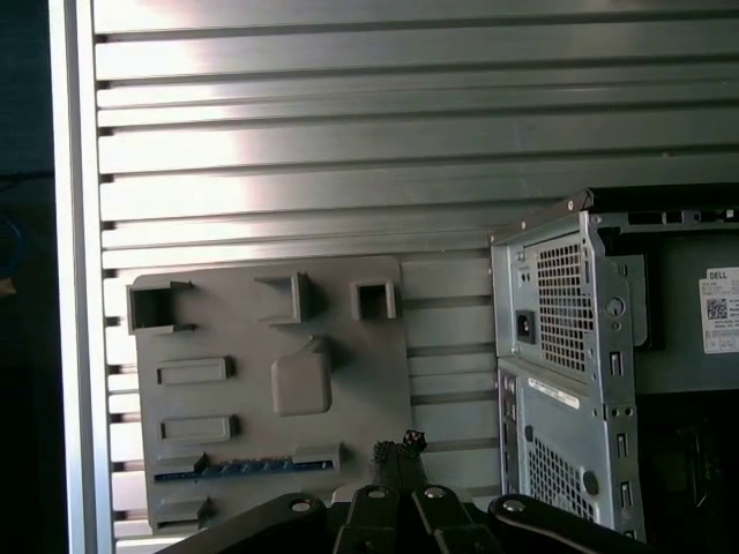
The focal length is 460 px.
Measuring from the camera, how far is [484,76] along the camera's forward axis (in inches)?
15.27

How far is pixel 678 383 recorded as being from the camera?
0.226 metres

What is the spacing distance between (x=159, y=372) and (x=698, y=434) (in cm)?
43.5

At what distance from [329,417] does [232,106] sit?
0.889 ft

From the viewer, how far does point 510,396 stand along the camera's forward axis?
0.342 metres

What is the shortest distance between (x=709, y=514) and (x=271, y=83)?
1.657 ft

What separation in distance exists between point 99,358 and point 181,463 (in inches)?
4.42

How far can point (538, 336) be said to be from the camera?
32.1cm

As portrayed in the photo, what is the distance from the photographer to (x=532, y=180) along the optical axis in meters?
0.386

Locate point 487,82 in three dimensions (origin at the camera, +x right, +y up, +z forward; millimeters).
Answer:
(102, 171, 388)

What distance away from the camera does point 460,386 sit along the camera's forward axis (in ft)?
1.249

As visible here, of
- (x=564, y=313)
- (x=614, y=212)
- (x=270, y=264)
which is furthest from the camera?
(x=270, y=264)

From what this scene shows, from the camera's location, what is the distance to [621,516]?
0.682 ft

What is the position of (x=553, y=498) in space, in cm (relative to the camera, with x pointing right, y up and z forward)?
(11.3, -13.0, 27.5)

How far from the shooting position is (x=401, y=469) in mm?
139

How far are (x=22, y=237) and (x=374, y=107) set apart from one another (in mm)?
1242

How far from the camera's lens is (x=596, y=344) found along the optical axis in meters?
0.214

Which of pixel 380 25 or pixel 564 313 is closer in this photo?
pixel 564 313

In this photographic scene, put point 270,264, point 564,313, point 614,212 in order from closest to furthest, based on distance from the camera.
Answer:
point 614,212
point 564,313
point 270,264

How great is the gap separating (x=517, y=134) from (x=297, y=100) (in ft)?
0.620

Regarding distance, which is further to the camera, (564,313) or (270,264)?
(270,264)

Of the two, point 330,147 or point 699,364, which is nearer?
point 699,364

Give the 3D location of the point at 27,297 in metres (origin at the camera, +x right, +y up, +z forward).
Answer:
(-0.906, -0.037, 1.202)
